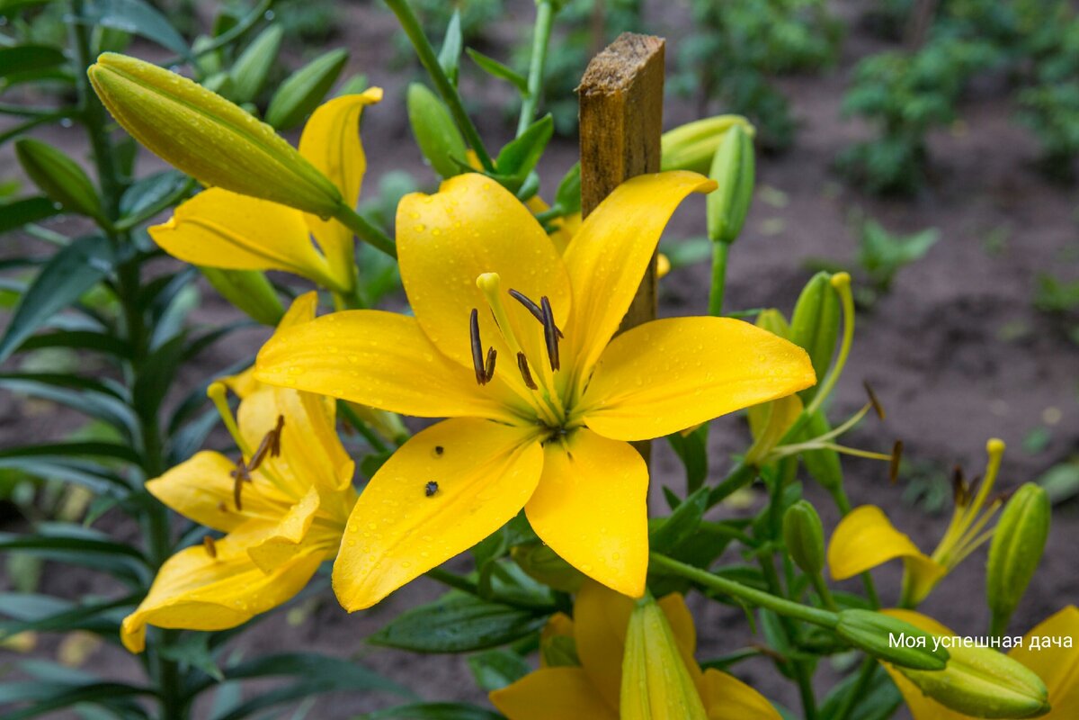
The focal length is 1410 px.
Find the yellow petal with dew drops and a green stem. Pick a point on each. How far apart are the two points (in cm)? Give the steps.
Yellow petal with dew drops: at (376, 366), depth ≈ 43.7 cm
Green stem: at (744, 591), depth ≈ 43.3 cm
Difference in the image plane ≈ 13.3 cm
Depth difference = 43.7 − 43.3 = 0.4 cm
Distance = √(difference in the image plane² + depth difference²) = √(13.3² + 0.4²) = 13.3 cm
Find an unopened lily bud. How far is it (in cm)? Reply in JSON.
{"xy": [209, 135], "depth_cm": 42.9}
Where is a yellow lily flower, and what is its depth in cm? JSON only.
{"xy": [530, 388], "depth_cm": 45.3}
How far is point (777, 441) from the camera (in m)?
0.477
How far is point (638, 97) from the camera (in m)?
0.441
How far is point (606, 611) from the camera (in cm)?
46.7
